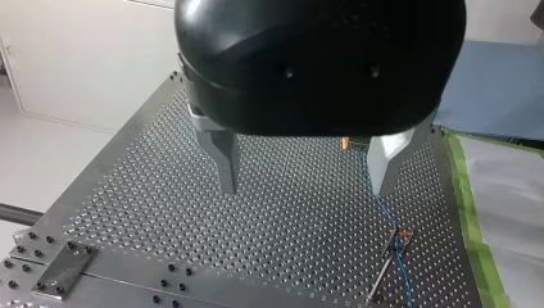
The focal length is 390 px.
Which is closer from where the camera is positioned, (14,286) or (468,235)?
(14,286)

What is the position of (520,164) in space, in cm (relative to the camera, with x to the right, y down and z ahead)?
(65.8, -0.3, 105.6)

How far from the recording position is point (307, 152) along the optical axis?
0.958 m

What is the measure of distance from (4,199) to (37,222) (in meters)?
1.163

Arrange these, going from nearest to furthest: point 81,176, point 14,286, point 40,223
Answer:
point 14,286 < point 40,223 < point 81,176

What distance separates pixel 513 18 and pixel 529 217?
1.017 m

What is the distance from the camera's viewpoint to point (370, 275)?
69.3 cm

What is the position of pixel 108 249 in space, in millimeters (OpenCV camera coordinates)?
(-283, 141, 659)

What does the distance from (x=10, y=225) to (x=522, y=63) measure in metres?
2.004

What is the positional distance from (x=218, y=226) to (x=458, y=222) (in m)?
0.505

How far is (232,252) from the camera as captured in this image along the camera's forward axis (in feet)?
2.266

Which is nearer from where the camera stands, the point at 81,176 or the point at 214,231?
the point at 214,231

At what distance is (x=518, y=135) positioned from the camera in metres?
1.133

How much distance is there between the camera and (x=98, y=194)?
75.4 centimetres

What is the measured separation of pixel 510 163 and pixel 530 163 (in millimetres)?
71

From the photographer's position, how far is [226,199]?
0.791 metres

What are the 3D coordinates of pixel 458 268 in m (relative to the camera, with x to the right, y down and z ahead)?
(0.341, 0.192, 0.732)

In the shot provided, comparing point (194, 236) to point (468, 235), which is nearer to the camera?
point (194, 236)

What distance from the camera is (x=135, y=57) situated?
1746 mm

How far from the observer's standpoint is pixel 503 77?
51.44 inches

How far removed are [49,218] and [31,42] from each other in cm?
144.6

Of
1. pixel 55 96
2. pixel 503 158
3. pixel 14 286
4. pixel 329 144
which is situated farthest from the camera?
pixel 55 96

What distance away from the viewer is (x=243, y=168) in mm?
874
